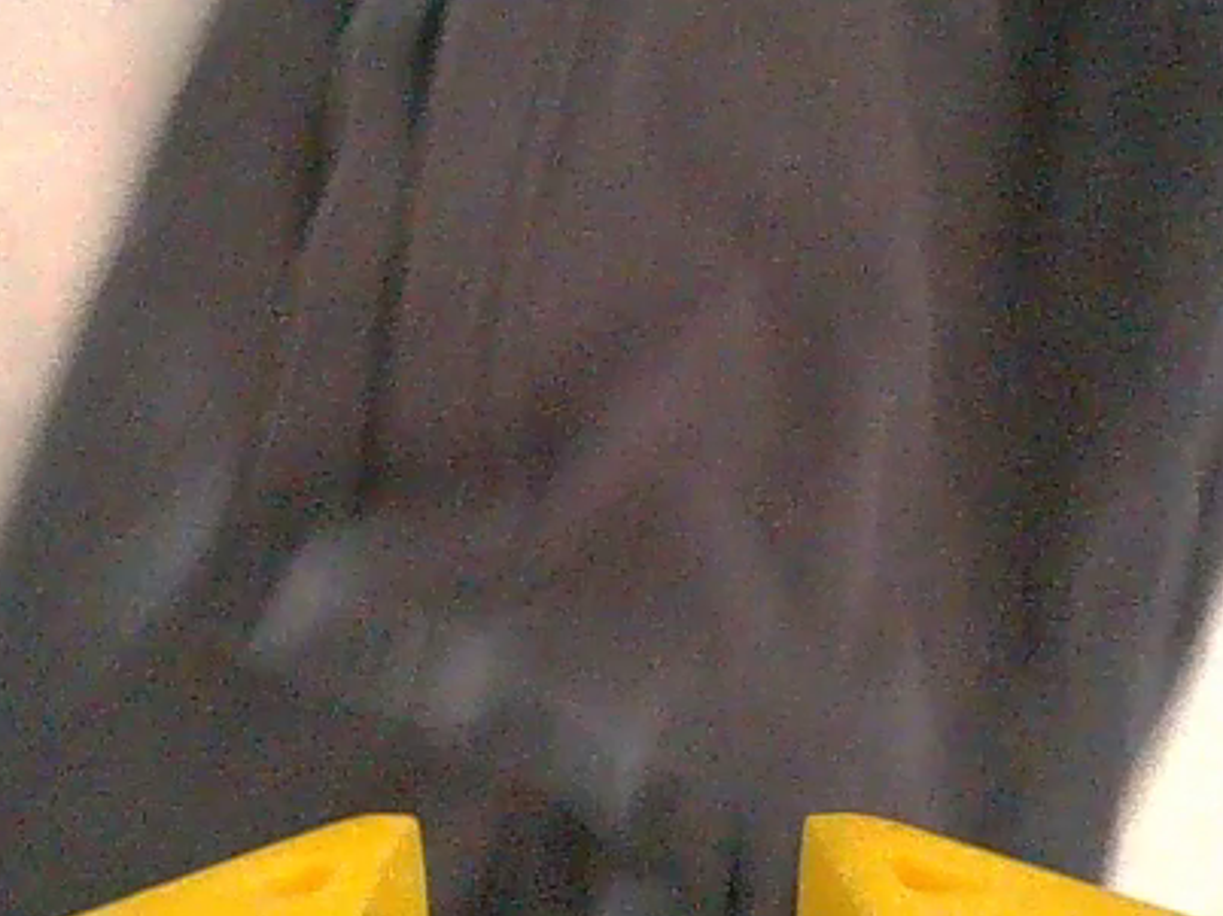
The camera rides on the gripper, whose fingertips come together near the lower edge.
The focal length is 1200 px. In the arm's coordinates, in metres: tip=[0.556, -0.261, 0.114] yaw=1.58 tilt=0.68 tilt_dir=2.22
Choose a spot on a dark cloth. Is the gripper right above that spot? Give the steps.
Dark cloth: at (716, 305)
Going straight down, the gripper lands at: (258, 638)
Gap right in the image ≈ 0.078 m
Gap up in the image ≈ 0.047 m
Image right, in the arm's axes = (cos(yaw), sin(yaw)) = (cos(1.58), sin(1.58)) = (-0.009, 1.000)
Image up, in the arm's axes = (-sin(yaw), cos(yaw)) = (-1.000, -0.009)
Move = gap right × image right + gap up × image up = 0.078 × (-0.009, 1.000) + 0.047 × (-1.000, -0.009) = (-0.048, 0.078) m
Target = tip + move = (0.556, -0.261) + (-0.048, 0.078) = (0.508, -0.183) m
Length of the move = √((-0.048)² + 0.078²) = 0.092 m
Lined up (within 0.02 m)? 0.092 ≥ 0.02, so no
